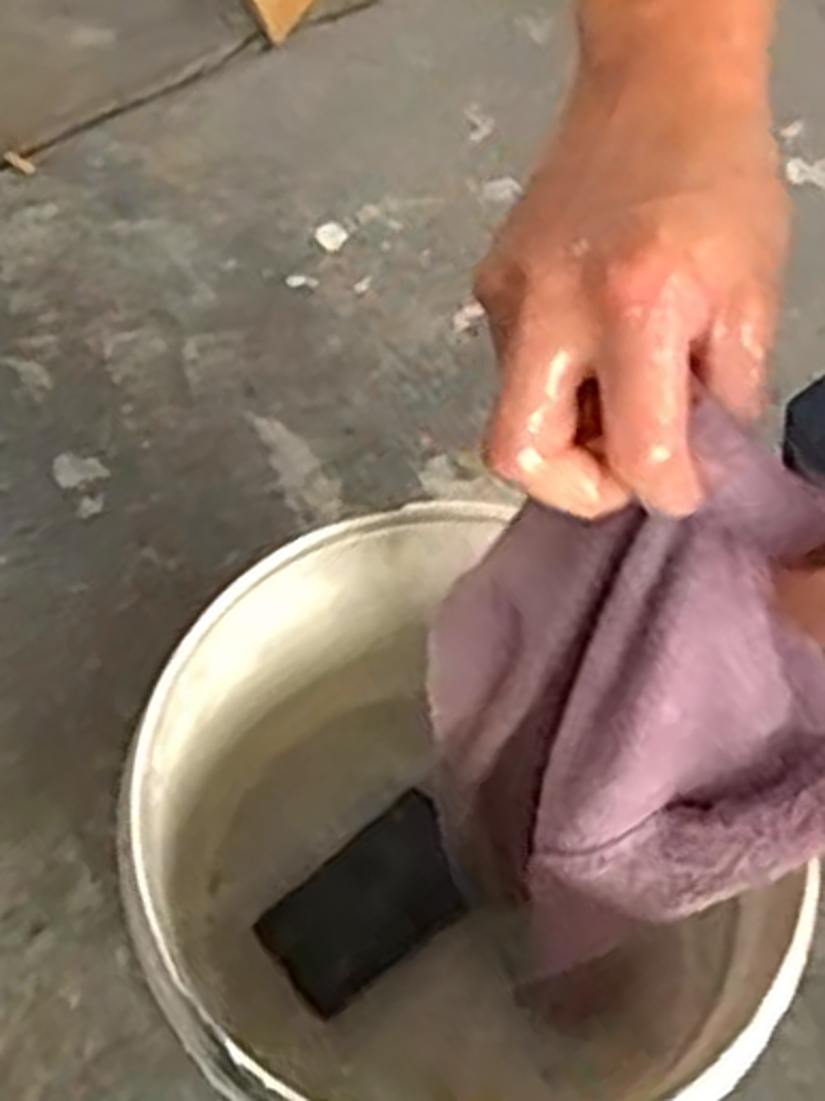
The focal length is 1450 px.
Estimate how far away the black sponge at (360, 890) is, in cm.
84.6
